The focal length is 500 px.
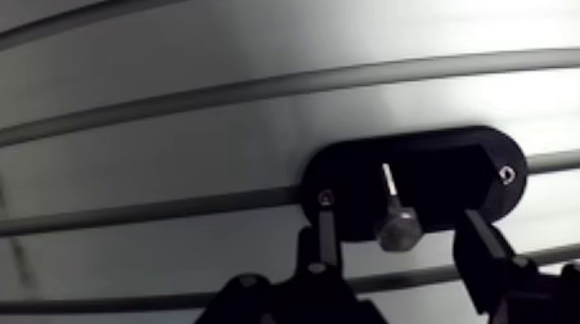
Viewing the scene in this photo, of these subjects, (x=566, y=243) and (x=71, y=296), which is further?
(x=71, y=296)

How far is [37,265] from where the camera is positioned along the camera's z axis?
246 millimetres

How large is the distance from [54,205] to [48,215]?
0.041 feet

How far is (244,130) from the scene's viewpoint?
221 mm

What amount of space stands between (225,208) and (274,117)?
51 millimetres

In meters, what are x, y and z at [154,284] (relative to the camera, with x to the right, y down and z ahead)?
(-0.070, 0.062, 0.242)

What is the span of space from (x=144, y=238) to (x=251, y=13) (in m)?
0.12

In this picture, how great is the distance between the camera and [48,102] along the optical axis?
0.22 meters

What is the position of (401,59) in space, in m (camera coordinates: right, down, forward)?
(0.048, -0.045, 0.208)

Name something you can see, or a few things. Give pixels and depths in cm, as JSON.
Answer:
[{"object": "black oval holder", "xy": [452, 167], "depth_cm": 20.4}, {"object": "silver bolt", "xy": [396, 217], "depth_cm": 17.0}]

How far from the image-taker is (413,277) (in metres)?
0.24

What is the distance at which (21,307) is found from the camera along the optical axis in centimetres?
25.9

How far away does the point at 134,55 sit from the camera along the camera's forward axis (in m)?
0.22

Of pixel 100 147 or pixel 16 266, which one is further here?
pixel 16 266

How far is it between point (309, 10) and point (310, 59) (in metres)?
0.02

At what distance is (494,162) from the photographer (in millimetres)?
204

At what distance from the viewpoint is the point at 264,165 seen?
0.22 metres
